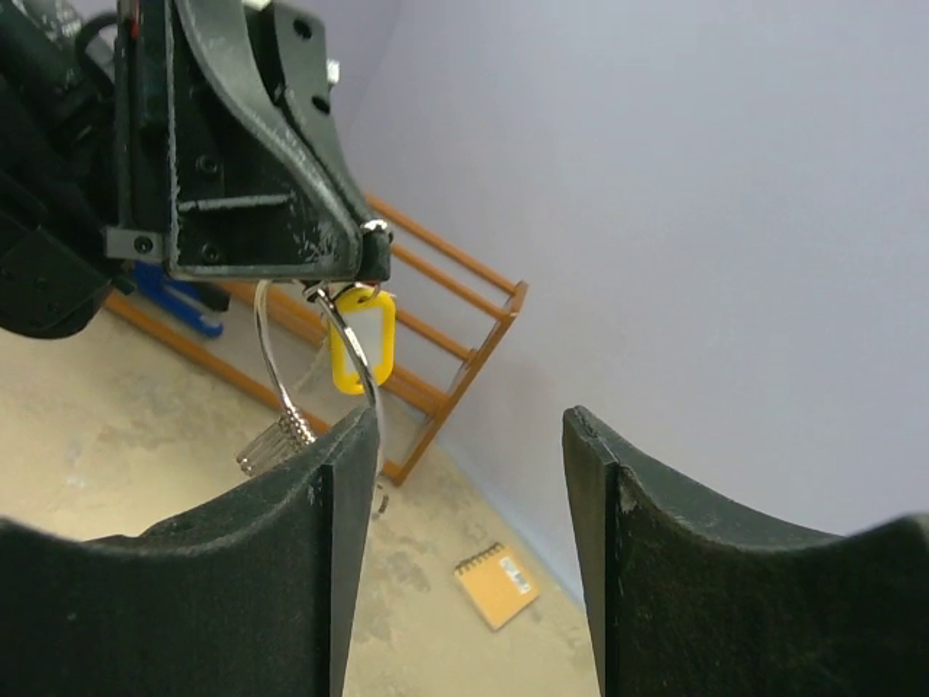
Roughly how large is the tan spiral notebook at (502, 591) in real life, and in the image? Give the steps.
True size ≈ 8.7 cm
Endpoints: (474, 555), (519, 612)
Apparent size = sqrt((519 - 474)^2 + (612 - 555)^2) = 73 px
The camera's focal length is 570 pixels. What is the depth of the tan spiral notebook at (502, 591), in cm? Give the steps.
Depth = focal length * true size / apparent size = 570 * 8.7 / 73 = 67.9 cm
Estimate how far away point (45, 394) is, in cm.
60.1
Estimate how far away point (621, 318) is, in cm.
72.5
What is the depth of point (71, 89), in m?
0.227
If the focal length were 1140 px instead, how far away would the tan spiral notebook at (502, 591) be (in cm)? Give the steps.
Depth = focal length * true size / apparent size = 1140 * 8.7 / 73 = 135.9 cm
